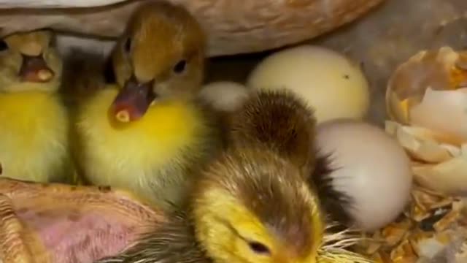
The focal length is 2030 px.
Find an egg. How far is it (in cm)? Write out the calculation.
Location: (317, 80)
Opposite edges: (260, 63), (369, 98)
Apparent size = sqrt((369 - 260)^2 + (98 - 63)^2) = 114 px
Real size: about 5.4 cm
Depth = focal length * real size / apparent size = 2030 * 5.4 / 114 = 96.2 cm
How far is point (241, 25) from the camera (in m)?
0.936
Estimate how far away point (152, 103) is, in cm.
88.0
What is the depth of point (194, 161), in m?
0.884
